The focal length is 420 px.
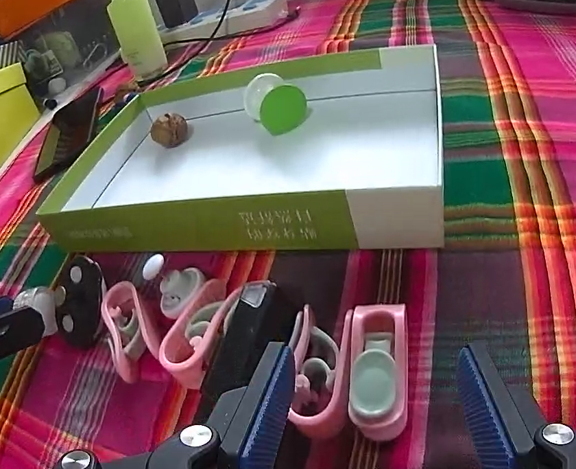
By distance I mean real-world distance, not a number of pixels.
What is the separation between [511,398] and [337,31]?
41.2 cm

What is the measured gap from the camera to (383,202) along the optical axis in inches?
6.39

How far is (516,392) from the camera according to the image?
0.268 feet

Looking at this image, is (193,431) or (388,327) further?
(388,327)

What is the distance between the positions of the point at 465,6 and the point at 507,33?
0.350 feet

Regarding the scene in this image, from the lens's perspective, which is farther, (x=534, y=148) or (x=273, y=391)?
(x=534, y=148)

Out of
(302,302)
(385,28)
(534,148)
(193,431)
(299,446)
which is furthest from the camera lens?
(385,28)

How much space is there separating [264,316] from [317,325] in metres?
0.031

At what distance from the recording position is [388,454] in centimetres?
12.3

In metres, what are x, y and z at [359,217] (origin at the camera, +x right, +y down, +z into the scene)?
(0.029, -0.007, 0.171)

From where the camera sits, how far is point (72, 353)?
0.659ft

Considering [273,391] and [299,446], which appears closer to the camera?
[273,391]

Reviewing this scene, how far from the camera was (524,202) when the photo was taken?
0.584 feet

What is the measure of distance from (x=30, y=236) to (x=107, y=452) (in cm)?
22.0

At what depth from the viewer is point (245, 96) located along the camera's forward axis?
0.908ft

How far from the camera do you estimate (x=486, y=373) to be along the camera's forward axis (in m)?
0.091

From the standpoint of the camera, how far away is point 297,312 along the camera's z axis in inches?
6.19

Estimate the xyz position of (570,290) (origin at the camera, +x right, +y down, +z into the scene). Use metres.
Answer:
(0.111, 0.022, 0.140)

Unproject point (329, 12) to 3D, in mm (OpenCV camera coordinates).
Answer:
(41, -274, 471)

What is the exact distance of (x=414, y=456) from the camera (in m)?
0.120

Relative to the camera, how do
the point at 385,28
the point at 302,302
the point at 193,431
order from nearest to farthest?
the point at 193,431 < the point at 302,302 < the point at 385,28

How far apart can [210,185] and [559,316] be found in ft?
0.676

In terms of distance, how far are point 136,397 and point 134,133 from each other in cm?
23.0
